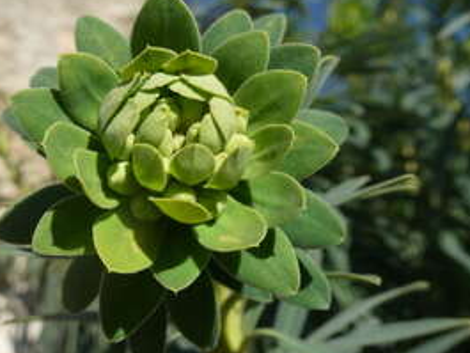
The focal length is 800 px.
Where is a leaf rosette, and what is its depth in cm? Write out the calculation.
Location: (180, 171)
Endpoints: (133, 352), (226, 15)
Span in pixels = √((226 − 133)² + (352 − 15)²) = 350 px
Physical span ≈ 6.7 cm
Distance = focal length × physical span / span in pixels = 800 × 6.7 / 350 = 15.3 cm
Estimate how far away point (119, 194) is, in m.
0.151
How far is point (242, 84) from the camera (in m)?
0.160
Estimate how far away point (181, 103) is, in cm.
15.4
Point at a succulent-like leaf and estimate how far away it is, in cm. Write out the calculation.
Location: (266, 265)
Endpoints: (217, 258), (298, 268)
Span in pixels = √((298 − 217)² + (268 − 258)²) = 82 px
Physical span ≈ 1.5 cm
Distance = focal length × physical span / span in pixels = 800 × 1.5 / 82 = 14.6 cm
